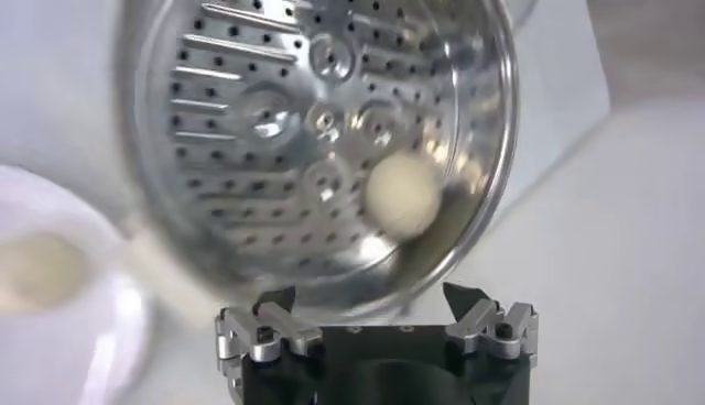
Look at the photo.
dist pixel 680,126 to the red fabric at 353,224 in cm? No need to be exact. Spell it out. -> No red fabric visible
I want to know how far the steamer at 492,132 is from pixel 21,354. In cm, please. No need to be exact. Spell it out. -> Fifty-two centimetres
